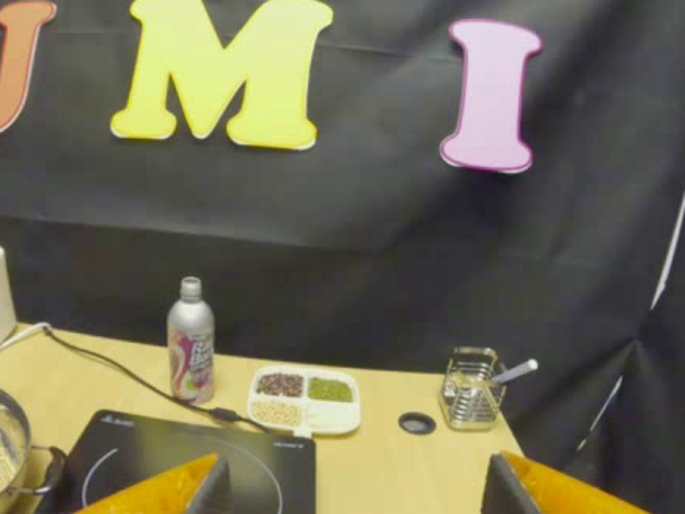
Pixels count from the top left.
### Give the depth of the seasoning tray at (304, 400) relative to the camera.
0.695 meters

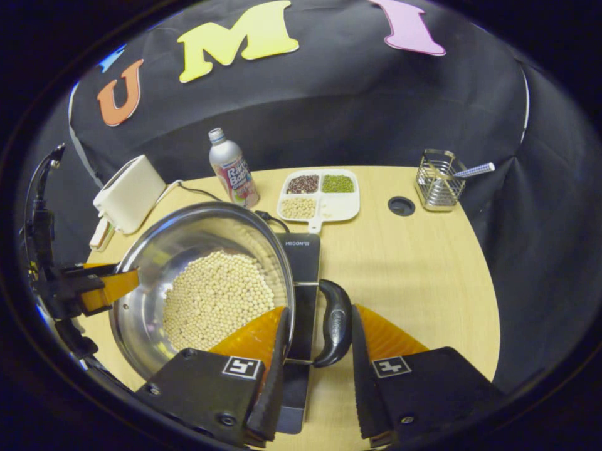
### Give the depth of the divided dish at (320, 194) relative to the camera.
0.392 meters

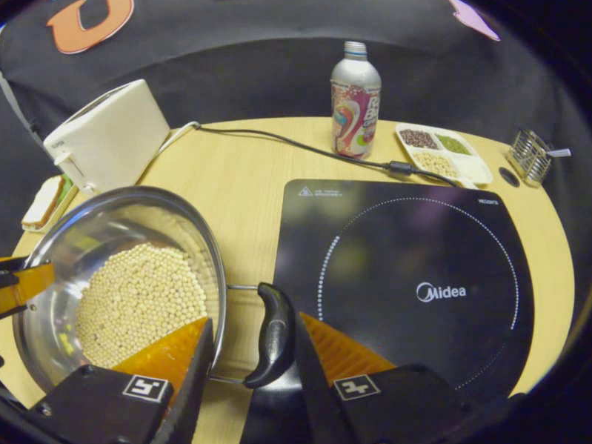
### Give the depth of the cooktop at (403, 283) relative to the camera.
0.175 meters

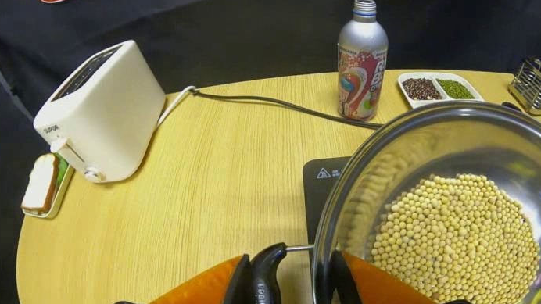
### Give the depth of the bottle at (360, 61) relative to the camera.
0.247 meters

